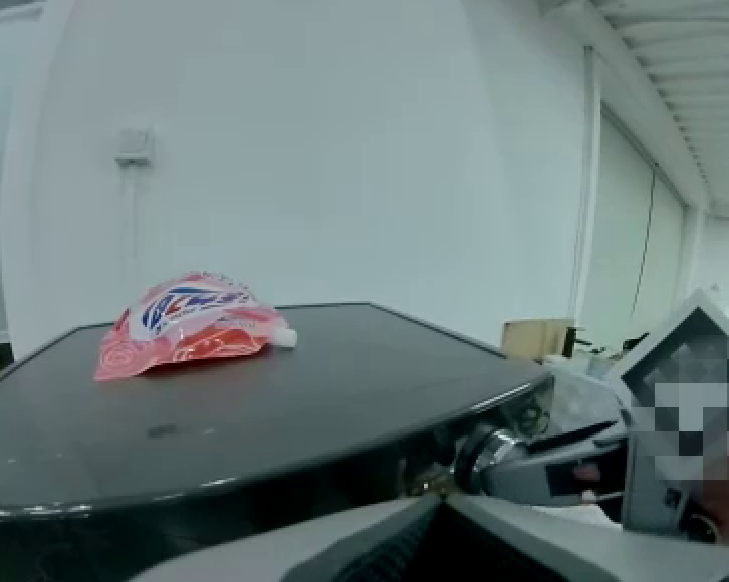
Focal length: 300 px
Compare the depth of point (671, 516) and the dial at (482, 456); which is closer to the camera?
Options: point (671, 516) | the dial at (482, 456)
point (671, 516)
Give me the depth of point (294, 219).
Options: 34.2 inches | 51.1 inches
34.2 inches
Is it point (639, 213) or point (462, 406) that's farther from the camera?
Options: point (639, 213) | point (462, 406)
point (639, 213)
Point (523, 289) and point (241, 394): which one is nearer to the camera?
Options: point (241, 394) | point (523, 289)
point (241, 394)
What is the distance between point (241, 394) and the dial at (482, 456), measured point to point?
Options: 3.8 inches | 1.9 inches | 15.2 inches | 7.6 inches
7.6 inches
